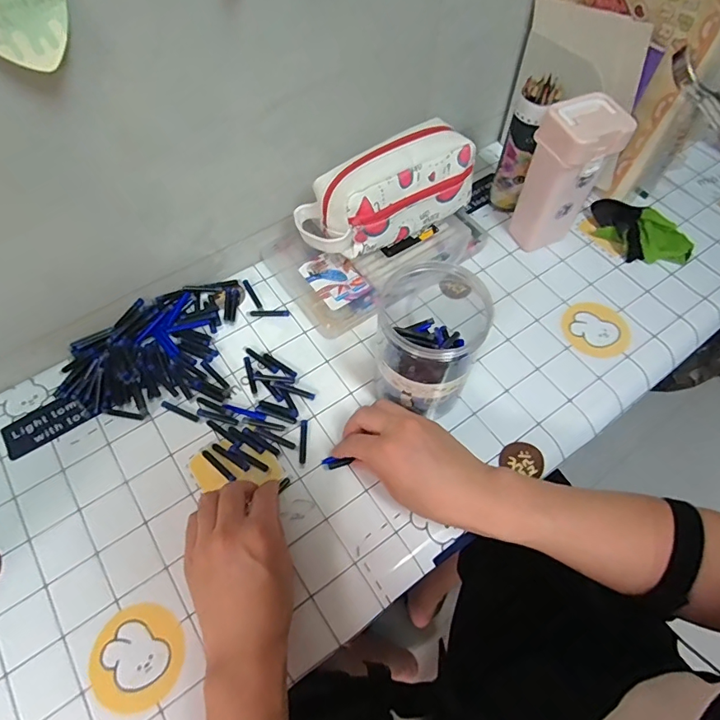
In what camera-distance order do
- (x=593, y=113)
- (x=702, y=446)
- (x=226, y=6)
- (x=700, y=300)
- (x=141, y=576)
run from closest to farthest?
(x=226, y=6) < (x=141, y=576) < (x=593, y=113) < (x=700, y=300) < (x=702, y=446)

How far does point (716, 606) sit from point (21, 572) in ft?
1.93

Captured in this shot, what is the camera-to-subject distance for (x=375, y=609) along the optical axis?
1.400ft

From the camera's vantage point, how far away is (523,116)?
21.84 inches

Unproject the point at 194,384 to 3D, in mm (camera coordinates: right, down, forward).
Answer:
(-185, 27, 524)

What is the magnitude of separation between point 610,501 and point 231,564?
30.8 centimetres

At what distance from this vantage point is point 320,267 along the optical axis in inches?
22.87

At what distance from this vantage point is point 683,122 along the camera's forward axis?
581 millimetres

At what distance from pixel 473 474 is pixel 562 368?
0.22 metres

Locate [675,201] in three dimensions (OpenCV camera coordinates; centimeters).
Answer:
(46.7, -23.4, 69.3)

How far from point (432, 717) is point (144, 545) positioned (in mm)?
347

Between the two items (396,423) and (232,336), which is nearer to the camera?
(396,423)

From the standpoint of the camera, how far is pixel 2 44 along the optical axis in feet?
1.00

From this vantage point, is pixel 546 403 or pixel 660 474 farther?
pixel 660 474

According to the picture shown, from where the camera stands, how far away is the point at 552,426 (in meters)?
0.51

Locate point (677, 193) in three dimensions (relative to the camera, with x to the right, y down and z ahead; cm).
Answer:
(47.4, -24.9, 70.0)

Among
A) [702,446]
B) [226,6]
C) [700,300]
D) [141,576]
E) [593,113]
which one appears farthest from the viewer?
[702,446]

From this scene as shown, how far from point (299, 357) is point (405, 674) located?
72.4 cm

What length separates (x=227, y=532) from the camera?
36.8 centimetres

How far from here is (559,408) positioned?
52.1 centimetres

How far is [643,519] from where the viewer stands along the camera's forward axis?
1.235 feet

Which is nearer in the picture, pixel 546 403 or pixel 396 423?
pixel 396 423

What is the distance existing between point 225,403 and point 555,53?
596 millimetres
